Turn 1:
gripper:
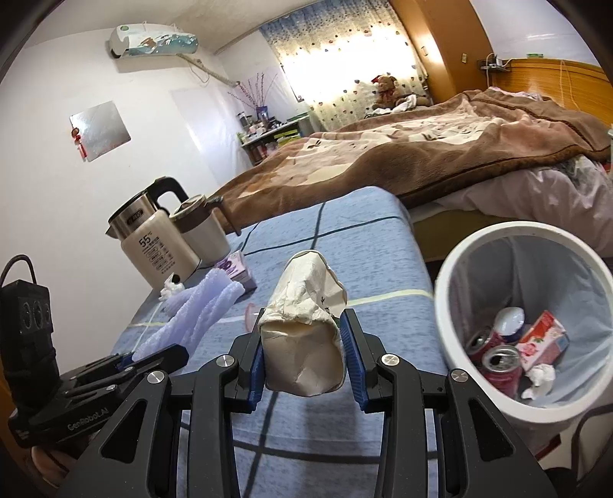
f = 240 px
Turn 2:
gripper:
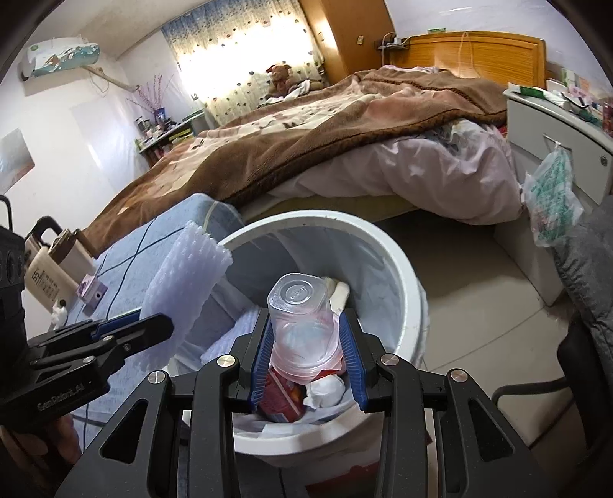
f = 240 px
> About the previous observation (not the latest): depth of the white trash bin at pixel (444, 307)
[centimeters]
18.0
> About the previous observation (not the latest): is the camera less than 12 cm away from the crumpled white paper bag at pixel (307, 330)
Yes.
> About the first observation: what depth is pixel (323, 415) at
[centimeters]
15.5
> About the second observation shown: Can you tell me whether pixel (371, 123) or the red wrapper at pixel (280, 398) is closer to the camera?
red wrapper at pixel (280, 398)
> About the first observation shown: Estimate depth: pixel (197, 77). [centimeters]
172.0
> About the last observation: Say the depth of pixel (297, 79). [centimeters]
197.8
